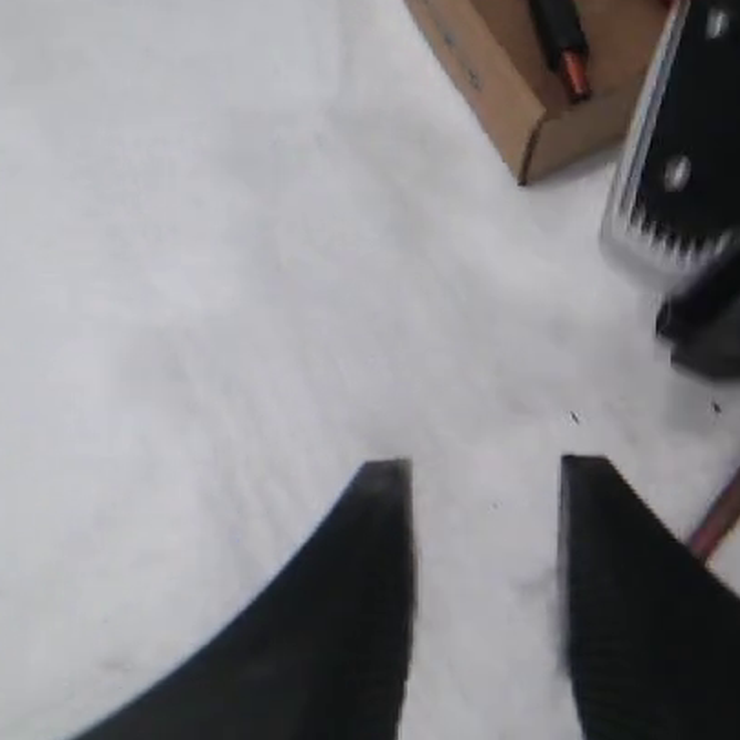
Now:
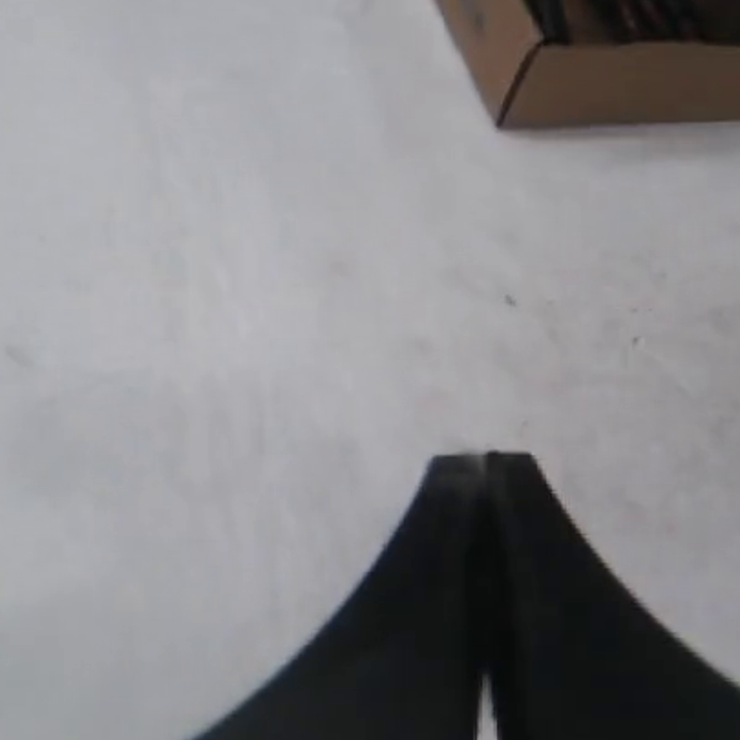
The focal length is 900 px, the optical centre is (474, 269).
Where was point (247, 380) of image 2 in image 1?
hidden
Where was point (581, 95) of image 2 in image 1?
[608, 128]
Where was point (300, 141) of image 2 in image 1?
[323, 308]
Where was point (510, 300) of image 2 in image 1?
[576, 426]
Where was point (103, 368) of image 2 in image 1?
hidden
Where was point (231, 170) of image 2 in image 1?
[265, 375]
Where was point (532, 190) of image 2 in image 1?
[575, 273]
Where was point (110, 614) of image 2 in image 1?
out of view
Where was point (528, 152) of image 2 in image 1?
[563, 222]
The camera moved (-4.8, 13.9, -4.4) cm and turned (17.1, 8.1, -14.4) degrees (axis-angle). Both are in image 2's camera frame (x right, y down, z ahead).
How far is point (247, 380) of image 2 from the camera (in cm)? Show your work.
Same point in image 1: hidden, so can't triangulate
Estimated depth ≈ 28.3 cm
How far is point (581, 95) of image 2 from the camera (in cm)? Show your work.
Same point in image 1: (608, 128)
Lens distortion: small
With the camera's turn undone = (608, 128) rotated by (-17.1, -8.1, 14.4) degrees = (477, 418)
Shift in y = 418 - 95 = 323 px
Pixels from centre = 418 - 269 = 149 px
Depth = (focal length · move down - pixels from centre · move ahead) / shift = (900 · 13.9 - 149 · (-4.4)) / 323 = (12510 - (-655.6)) / 323 = 13165.6 / 323 = 40.8 cm
